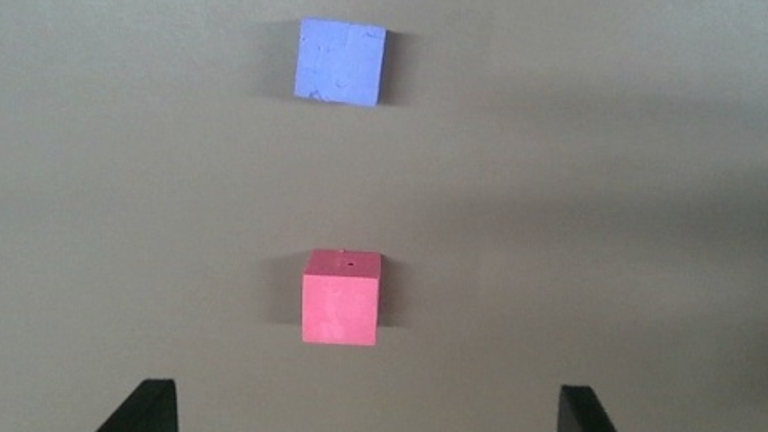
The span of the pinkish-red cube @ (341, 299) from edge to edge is 2.5 inches.
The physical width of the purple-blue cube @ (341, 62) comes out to 2.5 inches.
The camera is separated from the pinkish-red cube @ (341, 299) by 20.4 inches.
